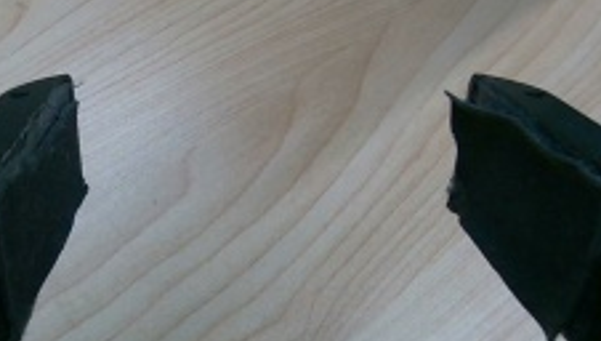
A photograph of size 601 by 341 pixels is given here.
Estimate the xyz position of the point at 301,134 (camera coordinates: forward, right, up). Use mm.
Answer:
(226, 0, 14)

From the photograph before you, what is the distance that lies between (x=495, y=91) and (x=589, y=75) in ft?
0.639

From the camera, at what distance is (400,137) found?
235mm

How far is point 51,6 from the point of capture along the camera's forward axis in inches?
8.93

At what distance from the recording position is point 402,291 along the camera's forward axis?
0.209 metres

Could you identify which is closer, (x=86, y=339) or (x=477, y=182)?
(x=477, y=182)

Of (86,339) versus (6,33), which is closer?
(86,339)

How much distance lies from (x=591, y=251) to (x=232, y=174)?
147 mm

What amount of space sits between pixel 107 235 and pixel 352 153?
9.7cm

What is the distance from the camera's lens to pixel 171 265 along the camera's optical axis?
0.637 ft

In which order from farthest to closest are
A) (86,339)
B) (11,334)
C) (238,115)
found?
(238,115) > (86,339) > (11,334)

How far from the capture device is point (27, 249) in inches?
3.13

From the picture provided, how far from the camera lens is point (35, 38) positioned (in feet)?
0.718

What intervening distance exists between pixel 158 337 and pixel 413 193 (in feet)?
0.351

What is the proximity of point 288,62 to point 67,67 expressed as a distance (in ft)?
0.293

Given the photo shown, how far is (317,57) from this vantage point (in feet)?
0.800

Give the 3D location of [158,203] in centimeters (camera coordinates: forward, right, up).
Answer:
(20.2, -5.1, -1.2)

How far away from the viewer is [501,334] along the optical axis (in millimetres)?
210

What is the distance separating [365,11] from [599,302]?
0.649ft

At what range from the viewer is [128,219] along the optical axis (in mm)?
197

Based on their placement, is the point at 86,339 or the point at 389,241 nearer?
the point at 86,339

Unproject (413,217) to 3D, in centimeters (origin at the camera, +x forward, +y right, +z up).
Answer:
(22.2, 4.1, -1.7)

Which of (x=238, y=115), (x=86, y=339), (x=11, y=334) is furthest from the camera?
(x=238, y=115)
